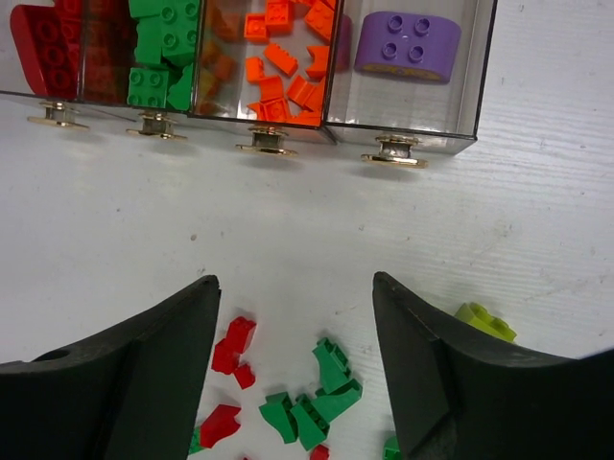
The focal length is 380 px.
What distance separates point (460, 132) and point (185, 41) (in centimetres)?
18.4

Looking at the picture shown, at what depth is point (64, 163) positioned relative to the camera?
0.316 metres

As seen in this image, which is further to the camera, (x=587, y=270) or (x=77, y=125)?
(x=77, y=125)

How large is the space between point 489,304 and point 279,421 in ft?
0.555

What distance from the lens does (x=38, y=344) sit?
1.107ft

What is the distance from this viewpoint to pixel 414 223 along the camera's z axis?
257 millimetres

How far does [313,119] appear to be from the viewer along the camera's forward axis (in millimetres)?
248

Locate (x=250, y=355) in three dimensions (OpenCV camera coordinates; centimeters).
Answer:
(-4.5, 9.4, 29.2)

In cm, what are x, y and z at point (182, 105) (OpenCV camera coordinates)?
(-8.4, -8.5, 25.1)

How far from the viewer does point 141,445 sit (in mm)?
80

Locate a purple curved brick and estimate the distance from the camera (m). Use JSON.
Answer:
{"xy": [406, 44], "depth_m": 0.229}

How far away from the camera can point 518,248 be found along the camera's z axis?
9.62 inches

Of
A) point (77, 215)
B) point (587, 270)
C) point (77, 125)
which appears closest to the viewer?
point (587, 270)

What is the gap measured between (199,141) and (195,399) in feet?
0.705

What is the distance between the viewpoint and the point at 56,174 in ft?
1.045

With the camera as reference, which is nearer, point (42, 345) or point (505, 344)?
point (505, 344)

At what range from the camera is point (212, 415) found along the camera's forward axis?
0.936 feet

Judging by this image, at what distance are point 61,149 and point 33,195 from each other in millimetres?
50

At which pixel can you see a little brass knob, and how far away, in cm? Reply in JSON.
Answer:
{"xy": [394, 153], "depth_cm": 22.1}
